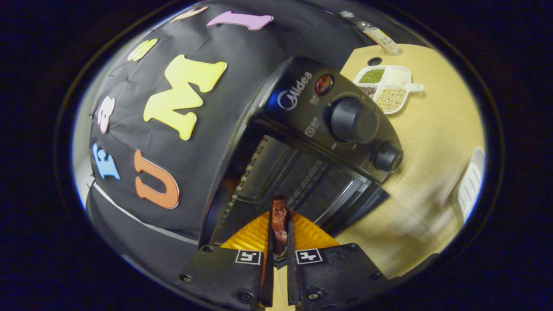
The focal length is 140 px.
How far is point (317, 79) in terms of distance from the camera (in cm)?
6.9

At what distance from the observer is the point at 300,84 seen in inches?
2.70

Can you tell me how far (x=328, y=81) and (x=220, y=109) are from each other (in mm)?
489

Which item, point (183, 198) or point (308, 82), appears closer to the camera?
point (308, 82)

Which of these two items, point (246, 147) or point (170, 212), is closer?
point (246, 147)

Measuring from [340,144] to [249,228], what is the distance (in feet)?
0.341

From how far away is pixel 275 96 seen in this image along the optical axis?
68 mm

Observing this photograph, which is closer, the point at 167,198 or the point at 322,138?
the point at 322,138

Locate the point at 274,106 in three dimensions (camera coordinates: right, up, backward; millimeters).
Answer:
(-3, 31, -71)

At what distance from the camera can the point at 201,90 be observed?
416 millimetres

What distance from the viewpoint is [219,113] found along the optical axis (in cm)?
46.6

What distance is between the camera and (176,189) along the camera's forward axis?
507 mm

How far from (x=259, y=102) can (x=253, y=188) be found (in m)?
0.293

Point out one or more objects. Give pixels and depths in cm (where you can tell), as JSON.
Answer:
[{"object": "black toaster oven", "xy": [319, 116], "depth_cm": 8.1}, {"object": "table", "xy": [432, 150]}, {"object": "black booth wall", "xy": [173, 150], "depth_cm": 46.4}, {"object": "white divided dish", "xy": [388, 86]}]

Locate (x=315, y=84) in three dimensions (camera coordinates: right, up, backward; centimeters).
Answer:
(2.1, 5.0, -7.1)

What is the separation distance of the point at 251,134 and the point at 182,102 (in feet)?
1.825

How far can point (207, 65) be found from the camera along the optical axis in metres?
0.378

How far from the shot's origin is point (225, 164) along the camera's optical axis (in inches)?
3.45
